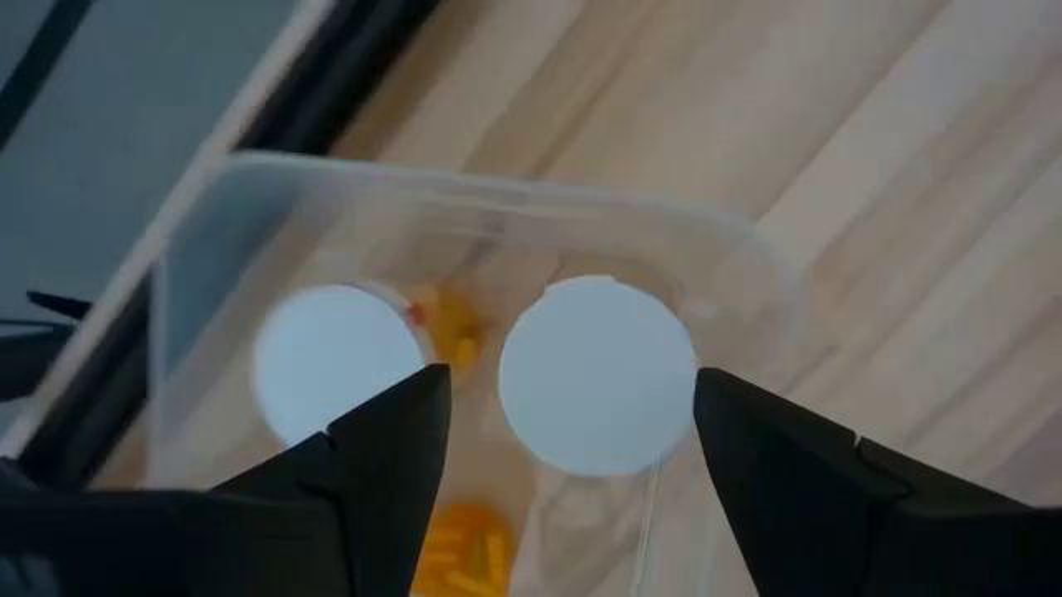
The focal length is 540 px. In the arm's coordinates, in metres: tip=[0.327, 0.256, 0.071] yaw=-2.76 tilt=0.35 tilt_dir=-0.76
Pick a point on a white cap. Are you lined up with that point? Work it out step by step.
White cap: at (599, 359)
Spot straight below the gripper: (586, 389)
Error right in the picture ≈ 0.003 m
Error up in the picture ≈ 0.006 m
Picture right, in the arm's axes = (cos(yaw), sin(yaw)) = (cos(-2.76), sin(-2.76)) = (-0.928, -0.372)
Picture up, in the arm's axes = (-sin(yaw), cos(yaw)) = (0.372, -0.928)
Move = error right × picture right + error up × picture up = 0.003 × (-0.928, -0.372) + 0.006 × (0.372, -0.928) = (-0.001, -0.007) m
New position = tip + move = (0.327, 0.256) + (-0.001, -0.007) = (0.326, 0.249) m
Distance to move = √((-0.001)² + (-0.007)²) = 0.007 m
Lined up (within 0.02 m)? 0.007 < 0.02, so yes
